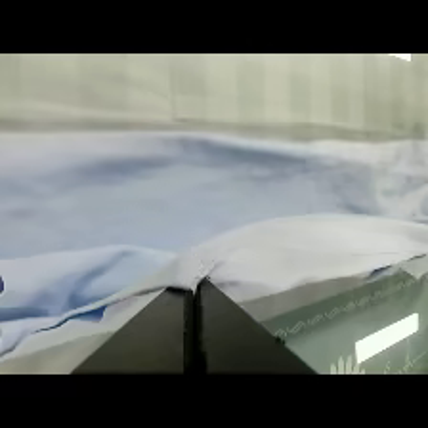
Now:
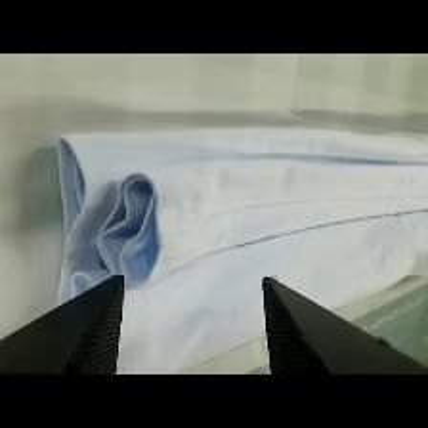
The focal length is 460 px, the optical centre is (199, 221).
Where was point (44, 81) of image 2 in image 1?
out of view
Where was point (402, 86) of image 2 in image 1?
[285, 99]
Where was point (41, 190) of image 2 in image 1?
out of view
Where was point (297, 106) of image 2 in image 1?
[179, 113]
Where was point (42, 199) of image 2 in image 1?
out of view
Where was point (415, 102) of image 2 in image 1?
[303, 111]
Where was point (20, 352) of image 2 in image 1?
on the gripper
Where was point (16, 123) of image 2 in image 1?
out of view
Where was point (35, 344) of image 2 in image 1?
on the gripper
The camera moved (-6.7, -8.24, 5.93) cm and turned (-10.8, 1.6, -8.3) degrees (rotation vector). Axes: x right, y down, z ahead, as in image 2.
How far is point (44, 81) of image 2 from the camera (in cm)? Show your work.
Same point in image 1: out of view, so can't triangulate
Estimated depth ≈ 17.0 cm
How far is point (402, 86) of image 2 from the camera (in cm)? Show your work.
Same point in image 1: (285, 99)
Lens distortion: small
Corrected for the turn = (285, 99) rotated by (10.8, -1.6, 8.3) degrees = (302, 16)
Parallax in x = 302 - 402 = -100 px
Pixels from centre = 302 - 199 = 103 px
Depth = (focal length * move right - pixels from centre * move ahead) / parallax = (460 * (-6.7) - 103 * 5.93) / (-100) = (-3082 - 610.79) / (-100) = -3692.79 / (-100) = 36.9 cm
